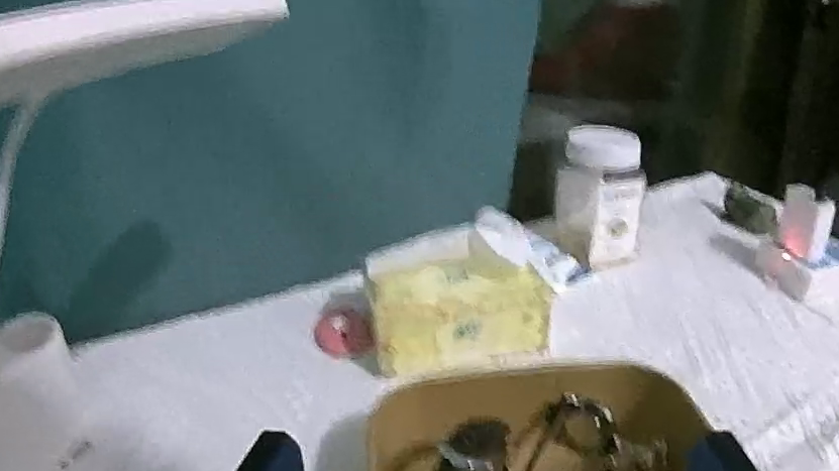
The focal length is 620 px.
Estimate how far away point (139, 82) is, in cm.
33.9
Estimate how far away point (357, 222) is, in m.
0.496
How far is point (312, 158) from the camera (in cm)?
43.8
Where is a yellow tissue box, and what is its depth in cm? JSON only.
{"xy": [456, 310], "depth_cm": 39.9}
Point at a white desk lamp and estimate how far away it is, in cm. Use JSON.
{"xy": [27, 355], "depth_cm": 27.9}
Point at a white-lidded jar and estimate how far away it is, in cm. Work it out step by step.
Position in the image: (603, 194)
Edges: (555, 193), (642, 201)
Apparent size = sqrt((642 - 555)^2 + (201 - 193)^2) = 87 px
Real size ≈ 7.9 cm
Distance from the camera = focal length * real size / apparent size = 620 * 7.9 / 87 = 56.3 cm
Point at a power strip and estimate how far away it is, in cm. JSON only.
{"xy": [820, 264], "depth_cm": 51.1}
